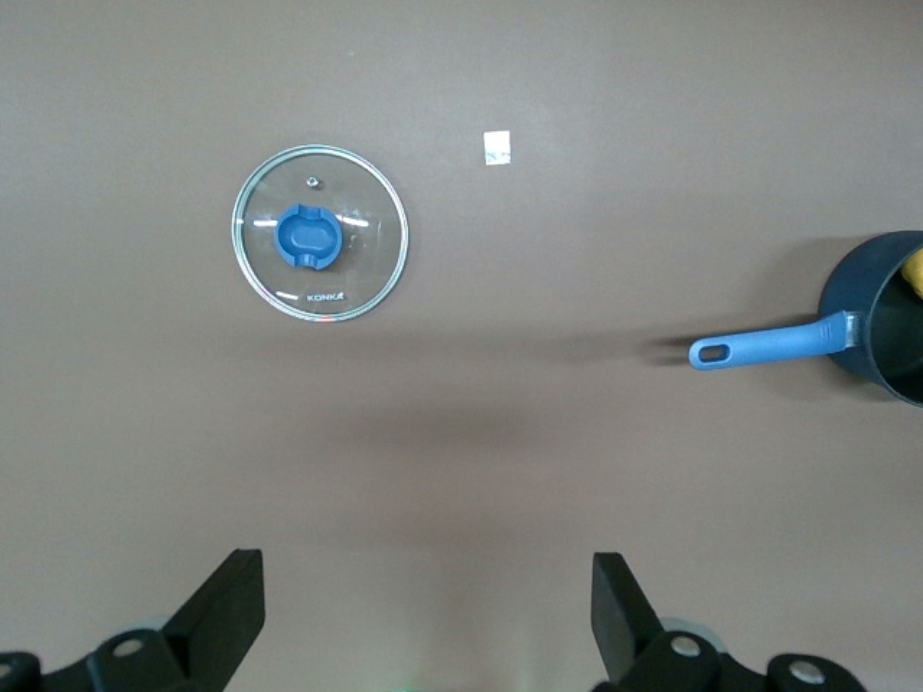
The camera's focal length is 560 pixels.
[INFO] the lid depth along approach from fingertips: 36 centimeters
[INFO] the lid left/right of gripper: left
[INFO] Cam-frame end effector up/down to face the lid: up
